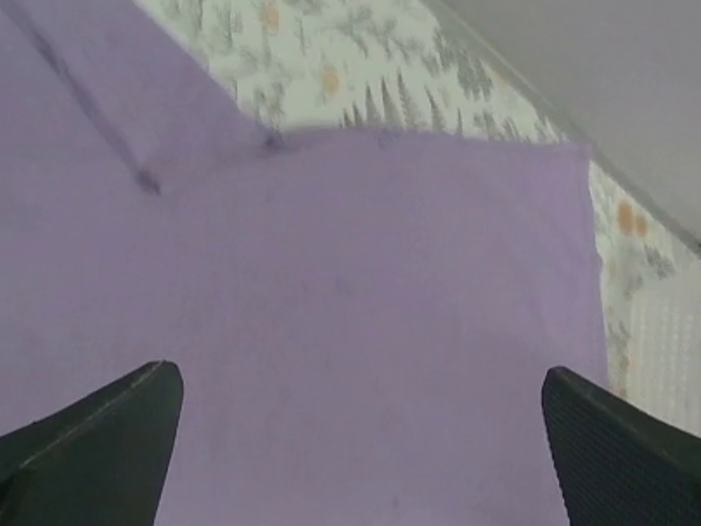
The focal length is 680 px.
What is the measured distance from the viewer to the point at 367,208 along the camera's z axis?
0.48 metres

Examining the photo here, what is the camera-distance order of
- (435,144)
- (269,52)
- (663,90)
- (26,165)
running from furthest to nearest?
(663,90)
(435,144)
(269,52)
(26,165)

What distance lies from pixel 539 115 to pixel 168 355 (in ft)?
1.40

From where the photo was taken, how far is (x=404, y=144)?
50.9 cm

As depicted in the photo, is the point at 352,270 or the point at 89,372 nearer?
the point at 89,372

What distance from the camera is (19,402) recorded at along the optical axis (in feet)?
1.04

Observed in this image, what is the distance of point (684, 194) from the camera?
2.625 feet

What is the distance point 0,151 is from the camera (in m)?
0.32

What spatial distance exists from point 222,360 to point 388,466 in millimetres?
158

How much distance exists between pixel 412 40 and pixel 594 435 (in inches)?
17.97

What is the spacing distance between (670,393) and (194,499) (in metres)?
0.51

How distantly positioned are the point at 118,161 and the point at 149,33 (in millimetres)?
75

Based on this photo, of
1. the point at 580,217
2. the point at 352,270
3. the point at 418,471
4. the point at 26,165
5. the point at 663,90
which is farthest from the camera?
the point at 580,217

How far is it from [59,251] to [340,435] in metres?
0.21

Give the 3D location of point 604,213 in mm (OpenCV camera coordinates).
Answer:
(269, -52, 714)

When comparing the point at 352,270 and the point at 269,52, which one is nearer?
the point at 269,52

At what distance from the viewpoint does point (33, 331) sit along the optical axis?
1.066 feet

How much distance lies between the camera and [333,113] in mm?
463

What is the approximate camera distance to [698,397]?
25.25 inches

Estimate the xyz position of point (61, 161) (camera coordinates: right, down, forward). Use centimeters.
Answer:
(-14.3, -5.0, 33.9)

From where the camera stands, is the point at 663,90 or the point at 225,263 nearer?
the point at 225,263

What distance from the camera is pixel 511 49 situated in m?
0.61

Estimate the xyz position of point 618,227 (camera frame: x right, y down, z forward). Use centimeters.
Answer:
(29.2, -3.8, 73.4)
